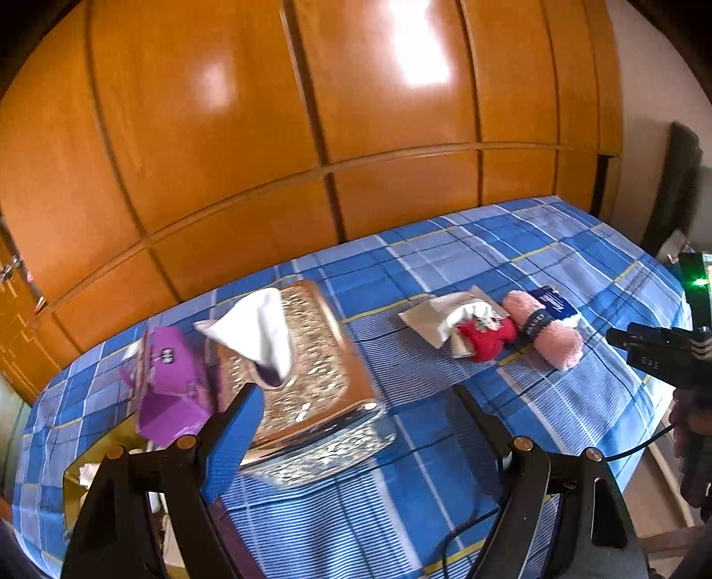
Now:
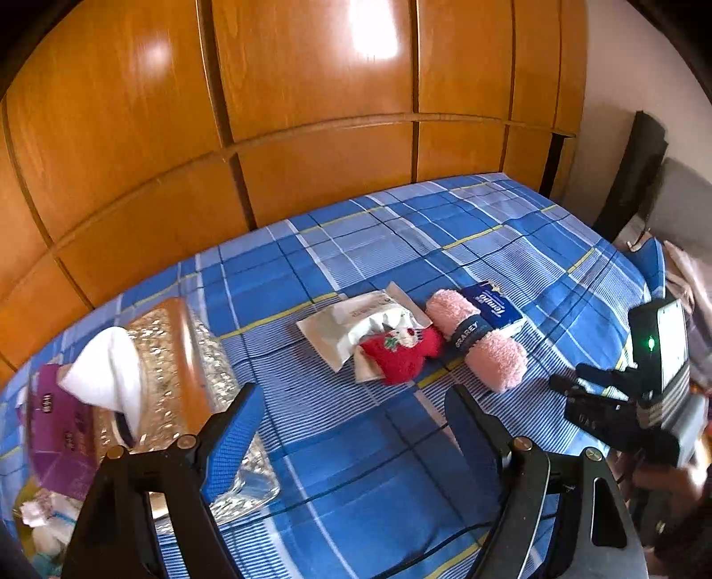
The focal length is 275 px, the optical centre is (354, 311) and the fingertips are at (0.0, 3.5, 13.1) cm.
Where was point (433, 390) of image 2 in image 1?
[511, 368]
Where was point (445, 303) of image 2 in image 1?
[518, 299]
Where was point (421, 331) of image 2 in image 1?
[501, 320]
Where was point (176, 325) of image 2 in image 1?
[316, 298]
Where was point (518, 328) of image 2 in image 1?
[575, 322]
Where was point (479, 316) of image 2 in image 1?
[545, 309]
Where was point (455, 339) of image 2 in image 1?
[526, 328]
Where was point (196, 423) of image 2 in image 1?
[348, 363]
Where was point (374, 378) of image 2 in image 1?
[467, 354]
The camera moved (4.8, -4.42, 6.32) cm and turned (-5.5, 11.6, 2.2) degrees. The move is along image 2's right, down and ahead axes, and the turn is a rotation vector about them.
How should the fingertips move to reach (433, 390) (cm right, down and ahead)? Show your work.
Same point in image 1: (511, 368)
Lens distortion: noticeable, but triangulation still works here
With the camera's turn undone = (511, 368) rotated by (5.5, -11.6, -2.2) degrees = (444, 333)
Parallax in y = 333 - 390 = -57 px
Pixels from centre = 333 - 311 = 22 px
Depth = (focal length × move down - pixels from centre × move ahead) / parallax = (275 × (-4.42) - 22 × 6.32) / (-57) = (-1215.5 - 139.04) / (-57) = -1354.54 / (-57) = 23.8 cm
Right of the camera ≈ 7.4 cm
Down from the camera ≈ 7.4 cm
From the fingertips = (right, down, depth) - fingertips = (7.4, 7.4, 23.8) - (0.0, 3.5, 13.1) = (7.4, 3.9, 10.7) cm
Would closing now pinch that exact spot? no
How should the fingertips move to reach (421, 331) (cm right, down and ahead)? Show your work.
Same point in image 1: (501, 320)
Lens distortion: noticeable, but triangulation still works here
With the camera's turn undone = (501, 320) rotated by (5.5, -11.6, -2.2) degrees = (436, 290)
Parallax in y = 290 - 331 = -41 px
Pixels from centre = 290 - 311 = -21 px
Depth = (focal length × move down - pixels from centre × move ahead) / parallax = (275 × (-4.42) - (-21) × 6.32) / (-41) = (-1215.5 - (-132.72)) / (-41) = -1082.78 / (-41) = 26.4 cm
Right of the camera ≈ 6.6 cm
Down from the camera ≈ 2.0 cm
From the fingertips = (right, down, depth) - fingertips = (6.6, 2.0, 26.4) - (0.0, 3.5, 13.1) = (6.6, -1.5, 13.3) cm
Would closing now pinch that exact spot? no
